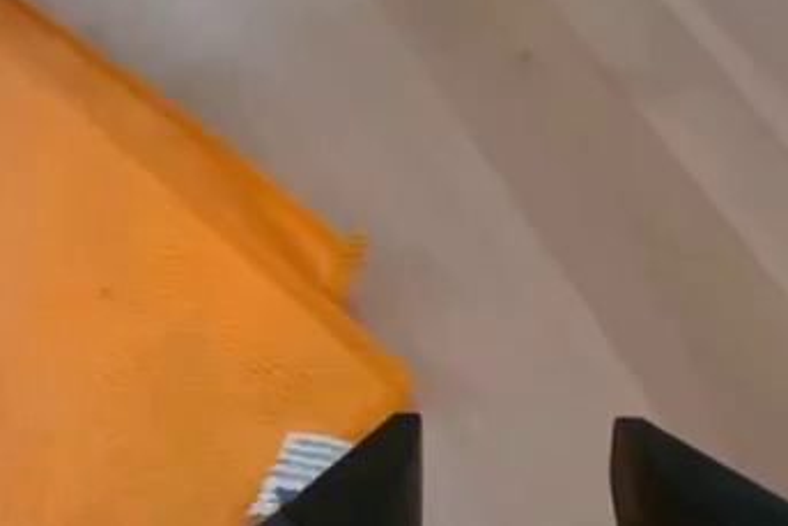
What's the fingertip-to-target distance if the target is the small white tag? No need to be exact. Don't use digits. seventy-six millimetres
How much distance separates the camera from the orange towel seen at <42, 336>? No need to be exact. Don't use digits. one hundred eighty-two millimetres
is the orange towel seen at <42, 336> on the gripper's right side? nope
